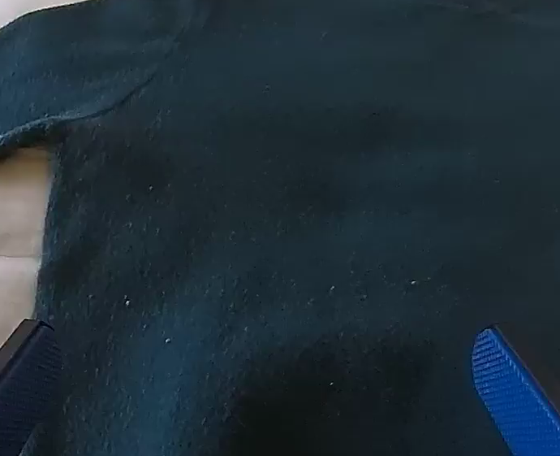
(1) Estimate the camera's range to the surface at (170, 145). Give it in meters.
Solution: 0.318
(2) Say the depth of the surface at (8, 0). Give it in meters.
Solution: 0.507
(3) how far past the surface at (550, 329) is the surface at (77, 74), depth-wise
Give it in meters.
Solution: 0.141
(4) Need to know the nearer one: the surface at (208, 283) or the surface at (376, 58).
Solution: surface at (208, 283)
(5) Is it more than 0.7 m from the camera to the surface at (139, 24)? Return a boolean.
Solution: False
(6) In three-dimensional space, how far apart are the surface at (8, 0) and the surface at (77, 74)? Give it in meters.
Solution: 0.261
